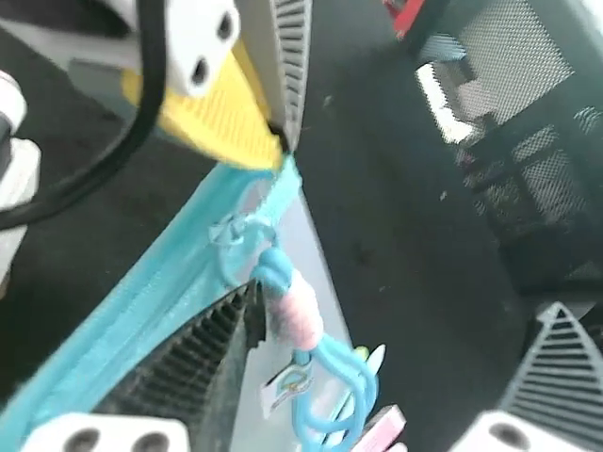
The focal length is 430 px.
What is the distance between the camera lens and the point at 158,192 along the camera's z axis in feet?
1.045

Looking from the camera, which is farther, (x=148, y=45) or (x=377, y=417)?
(x=377, y=417)

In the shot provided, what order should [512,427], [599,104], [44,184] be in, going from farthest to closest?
[599,104]
[44,184]
[512,427]

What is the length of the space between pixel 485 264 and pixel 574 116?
0.179 metres

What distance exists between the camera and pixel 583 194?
449 mm

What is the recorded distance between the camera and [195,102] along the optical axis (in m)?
0.106

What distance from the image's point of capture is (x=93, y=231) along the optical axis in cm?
28.4

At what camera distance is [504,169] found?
516 mm

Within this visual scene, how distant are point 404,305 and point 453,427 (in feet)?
0.362

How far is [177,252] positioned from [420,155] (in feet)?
1.381

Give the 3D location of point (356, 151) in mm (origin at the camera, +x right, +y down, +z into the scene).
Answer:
(65, -74, 458)

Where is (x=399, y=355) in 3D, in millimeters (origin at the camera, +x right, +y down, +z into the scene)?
(91, 118, 375)

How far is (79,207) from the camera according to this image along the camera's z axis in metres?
0.285

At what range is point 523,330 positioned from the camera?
0.482 metres

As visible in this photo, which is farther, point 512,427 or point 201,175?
point 201,175

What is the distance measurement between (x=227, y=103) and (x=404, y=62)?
0.530 metres

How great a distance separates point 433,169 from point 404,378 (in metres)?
0.261

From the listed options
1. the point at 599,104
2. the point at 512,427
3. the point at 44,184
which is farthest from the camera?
the point at 599,104

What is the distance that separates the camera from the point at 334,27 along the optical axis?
1.747 feet

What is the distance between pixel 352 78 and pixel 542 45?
0.652 feet

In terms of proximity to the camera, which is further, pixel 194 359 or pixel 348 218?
pixel 348 218

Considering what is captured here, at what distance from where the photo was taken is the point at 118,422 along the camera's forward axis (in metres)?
0.071

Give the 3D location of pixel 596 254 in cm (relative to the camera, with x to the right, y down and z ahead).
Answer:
(31.6, 3.6, 45.1)
